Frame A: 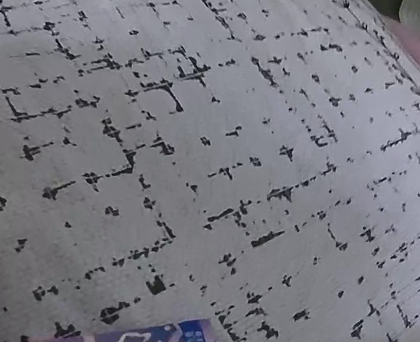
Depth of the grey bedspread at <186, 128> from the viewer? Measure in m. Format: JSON {"value_m": 0.223}
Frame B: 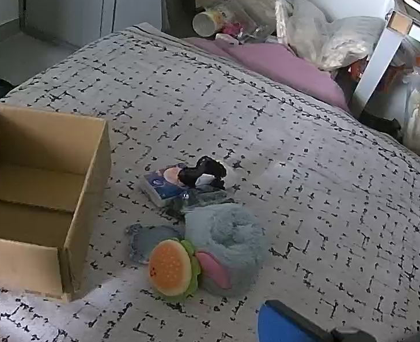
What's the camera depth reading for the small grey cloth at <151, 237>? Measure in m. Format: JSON {"value_m": 0.472}
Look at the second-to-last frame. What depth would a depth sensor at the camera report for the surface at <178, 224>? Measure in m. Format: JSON {"value_m": 0.194}
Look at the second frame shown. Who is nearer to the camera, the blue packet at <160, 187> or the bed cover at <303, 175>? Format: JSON {"value": "blue packet"}
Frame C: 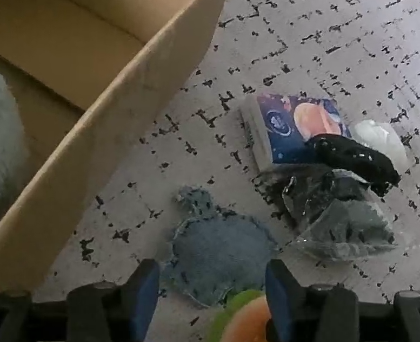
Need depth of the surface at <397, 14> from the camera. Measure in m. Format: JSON {"value_m": 0.376}
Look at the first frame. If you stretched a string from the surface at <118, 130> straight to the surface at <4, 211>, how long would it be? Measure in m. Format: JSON {"value_m": 0.068}
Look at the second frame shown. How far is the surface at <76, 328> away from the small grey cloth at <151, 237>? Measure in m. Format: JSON {"value_m": 0.135}
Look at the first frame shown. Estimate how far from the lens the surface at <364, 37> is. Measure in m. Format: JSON {"value_m": 0.340}
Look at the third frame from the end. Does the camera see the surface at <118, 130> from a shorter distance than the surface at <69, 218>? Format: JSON {"value": false}
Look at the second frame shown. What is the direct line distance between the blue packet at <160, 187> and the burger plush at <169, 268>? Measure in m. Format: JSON {"value_m": 0.131}
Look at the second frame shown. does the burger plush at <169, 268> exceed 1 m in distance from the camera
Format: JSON {"value": false}
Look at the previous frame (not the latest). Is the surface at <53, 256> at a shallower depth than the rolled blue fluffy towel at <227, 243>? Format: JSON {"value": true}
